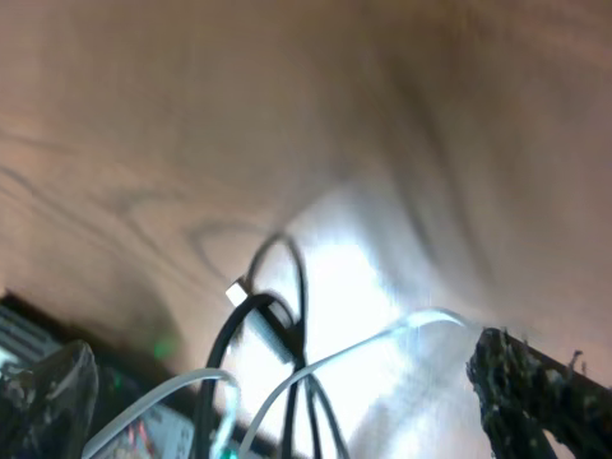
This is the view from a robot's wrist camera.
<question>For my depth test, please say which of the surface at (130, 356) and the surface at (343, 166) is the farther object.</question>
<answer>The surface at (130, 356)</answer>
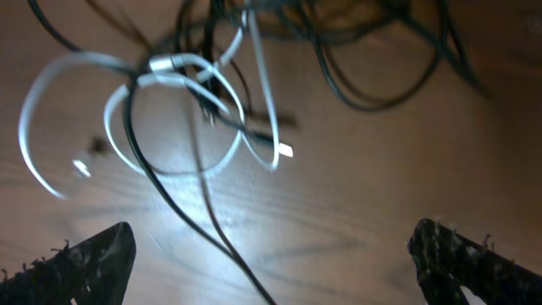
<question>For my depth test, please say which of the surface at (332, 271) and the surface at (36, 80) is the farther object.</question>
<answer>The surface at (332, 271)</answer>
